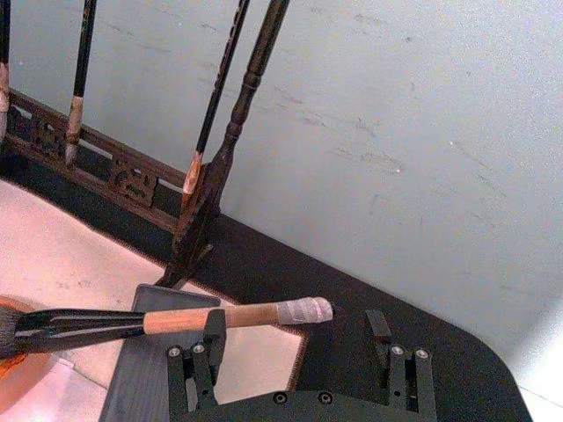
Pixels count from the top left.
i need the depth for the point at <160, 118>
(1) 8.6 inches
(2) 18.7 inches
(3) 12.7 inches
2
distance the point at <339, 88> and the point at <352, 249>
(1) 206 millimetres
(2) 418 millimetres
1
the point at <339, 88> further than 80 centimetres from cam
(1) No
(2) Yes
1
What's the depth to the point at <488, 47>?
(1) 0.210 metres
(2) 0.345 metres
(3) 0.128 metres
2
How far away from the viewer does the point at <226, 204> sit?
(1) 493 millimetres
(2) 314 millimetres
1
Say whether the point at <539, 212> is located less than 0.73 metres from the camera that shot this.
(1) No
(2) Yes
2
